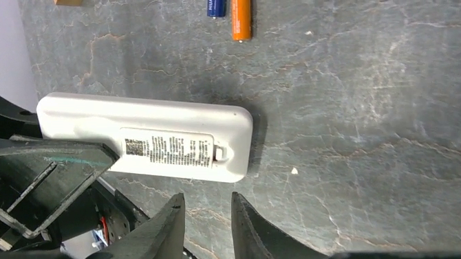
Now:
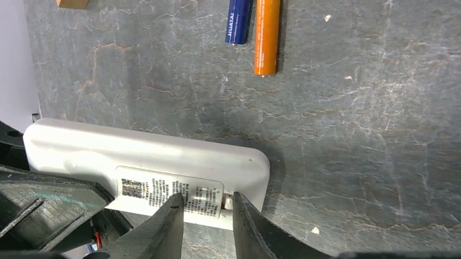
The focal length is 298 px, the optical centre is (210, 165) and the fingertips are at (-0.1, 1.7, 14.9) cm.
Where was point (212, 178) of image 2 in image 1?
[203, 132]
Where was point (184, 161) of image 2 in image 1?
[178, 119]
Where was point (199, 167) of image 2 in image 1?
[191, 123]
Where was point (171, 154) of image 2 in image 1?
[167, 114]
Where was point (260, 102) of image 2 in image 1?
[240, 66]
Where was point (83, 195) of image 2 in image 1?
[92, 155]
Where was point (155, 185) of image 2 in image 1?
[155, 142]
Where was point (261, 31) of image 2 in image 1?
[236, 2]
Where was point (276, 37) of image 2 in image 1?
[249, 6]
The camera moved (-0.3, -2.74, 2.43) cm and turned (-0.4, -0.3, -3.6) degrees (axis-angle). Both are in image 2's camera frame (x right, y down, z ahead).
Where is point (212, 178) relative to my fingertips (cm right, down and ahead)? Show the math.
Match in image 1: (203, 132)
Lens distortion: small
Corrected for the turn = (203, 132) rotated by (0.4, 0.3, 3.6) degrees = (207, 130)
Parallax in y = 130 − 178 = -48 px
Pixels from centre = 130 − 165 = -35 px
Depth = (focal length × move down − pixels from centre × move ahead) ÷ parallax = (298 × (-2.74) − (-35) × 2.43) ÷ (-48) = (-816.52 − (-85.05)) ÷ (-48) = -731.47 ÷ (-48) = 15.2 cm
Right of the camera = (x − centre x) × depth ÷ focal length = (212 − 210) × 15.2 ÷ 298 = 0.1 cm
Down from the camera = (y − centre y) × depth ÷ focal length = (178 − 165) × 15.2 ÷ 298 = 0.7 cm
Offset = (right, down, depth) − fingertips = (0.1, 0.7, 15.2) − (-0.1, 1.7, 14.9) = (0.2, -1.0, 0.3) cm
Would the fingertips close on that exact spot? maybe
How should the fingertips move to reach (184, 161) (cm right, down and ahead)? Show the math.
Match in image 1: (178, 119)
Lens distortion: small
Corrected for the turn = (178, 119) rotated by (0.4, 0.3, 3.6) degrees = (183, 115)
Parallax in y = 115 − 161 = -46 px
Pixels from centre = 115 − 165 = -50 px
Depth = (focal length × move down − pixels from centre × move ahead) ÷ parallax = (298 × (-2.74) − (-50) × 2.43) ÷ (-46) = (-816.52 − (-121.5)) ÷ (-46) = -695.02 ÷ (-46) = 15.1 cm
Right of the camera = (x − centre x) × depth ÷ focal length = (184 − 210) × 15.1 ÷ 298 = -1.3 cm
Down from the camera = (y − centre y) × depth ÷ focal length = (161 − 165) × 15.1 ÷ 298 = -0.2 cm
Offset = (right, down, depth) − fingertips = (-1.3, -0.2, 15.1) − (-0.1, 1.7, 14.9) = (-1.2, -1.9, 0.2) cm
Would the fingertips close on that exact spot? no
